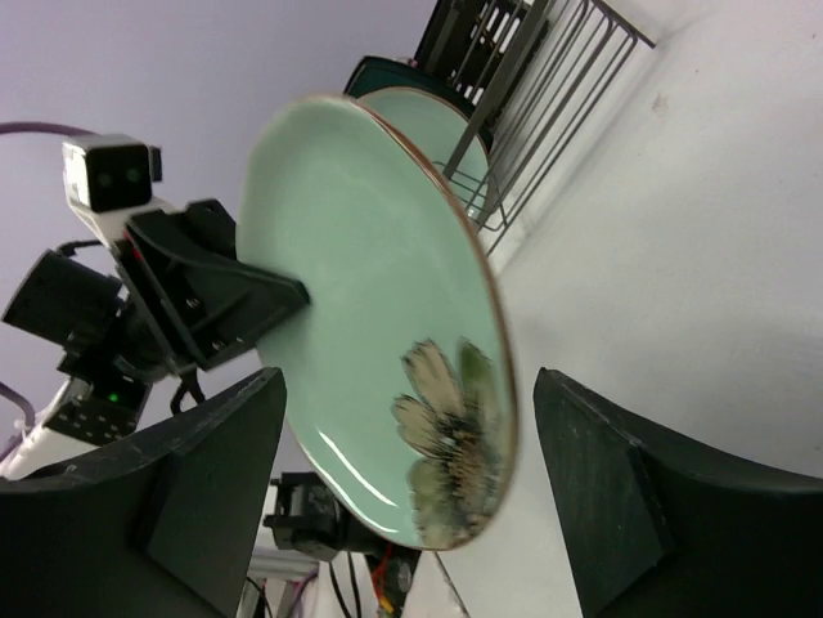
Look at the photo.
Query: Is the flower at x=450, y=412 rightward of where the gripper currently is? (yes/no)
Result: Yes.
